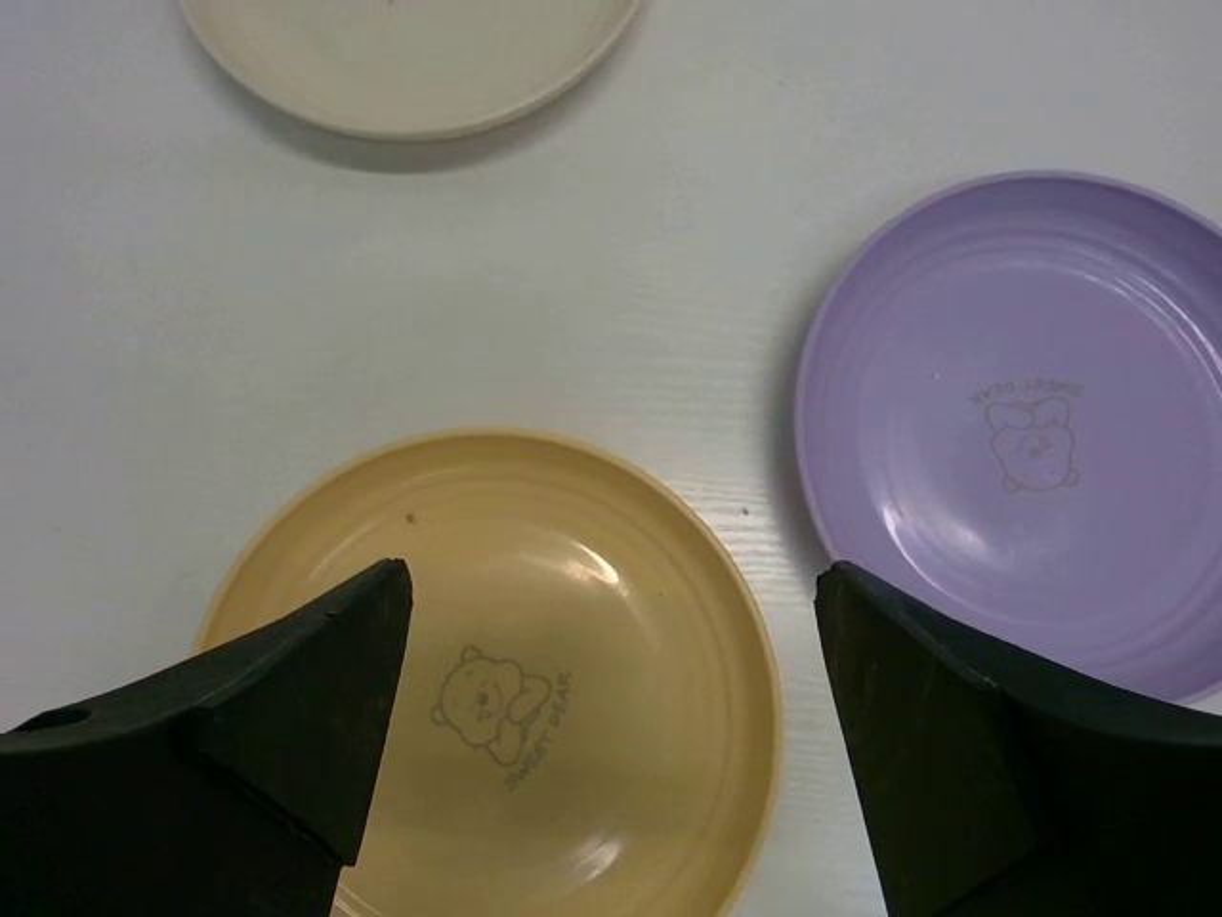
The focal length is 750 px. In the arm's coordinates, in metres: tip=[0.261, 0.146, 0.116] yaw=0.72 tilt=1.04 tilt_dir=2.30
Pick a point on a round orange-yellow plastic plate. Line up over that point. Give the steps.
Round orange-yellow plastic plate: pixel (583, 746)
Where the gripper would land: (618, 591)
Gap right in the image ≈ -0.013 m
Gap up in the image ≈ -0.054 m
Image right, in the arm's axes = (cos(yaw), sin(yaw)) = (cos(0.72), sin(0.72)) = (0.752, 0.659)
Image up, in the arm's axes = (-sin(yaw), cos(yaw)) = (-0.659, 0.752)
Move = gap right · image right + gap up · image up = -0.013 · (0.752, 0.659) + (-0.054) · (-0.659, 0.752) = (0.026, -0.049) m
Goal = tip + move = (0.261, 0.146) + (0.026, -0.049) = (0.287, 0.097) m
Length of the move = √(0.026² + (-0.049)²) = 0.055 m
Already lined up (within 0.02 m)? 0.055 ≥ 0.02, so no
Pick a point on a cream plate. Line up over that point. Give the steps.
Cream plate: pixel (367, 67)
Where the gripper would land: (618, 591)
Gap right in the image ≈ -0.101 m
Gap up in the image ≈ 0.211 m
Image right, in the arm's axes = (cos(yaw), sin(yaw)) = (cos(0.72), sin(0.72)) = (0.752, 0.659)
Image up, in the arm's axes = (-sin(yaw), cos(yaw)) = (-0.659, 0.752)
Move = gap right · image right + gap up · image up = -0.101 · (0.752, 0.659) + 0.211 · (-0.659, 0.752) = (-0.215, 0.092) m
Goal = tip + move = (0.261, 0.146) + (-0.215, 0.092) = (0.046, 0.238) m
Length of the move = √((-0.215)² + 0.092²) = 0.234 m
Already lined up (within 0.02 m)? 0.234 ≥ 0.02, so no
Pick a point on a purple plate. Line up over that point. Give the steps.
Purple plate: pixel (1012, 373)
Where the gripper would land: (618, 591)
Gap right in the image ≈ 0.153 m
Gap up in the image ≈ 0.082 m
Image right, in the arm's axes = (cos(yaw), sin(yaw)) = (cos(0.72), sin(0.72)) = (0.752, 0.659)
Image up, in the arm's axes = (-sin(yaw), cos(yaw)) = (-0.659, 0.752)
Move = gap right · image right + gap up · image up = 0.153 · (0.752, 0.659) + 0.082 · (-0.659, 0.752) = (0.061, 0.162) m
Goal = tip + move = (0.261, 0.146) + (0.061, 0.162) = (0.322, 0.308) m
Length of the move = √(0.061² + 0.162²) = 0.173 m
Already lined up (within 0.02 m)? 0.173 ≥ 0.02, so no
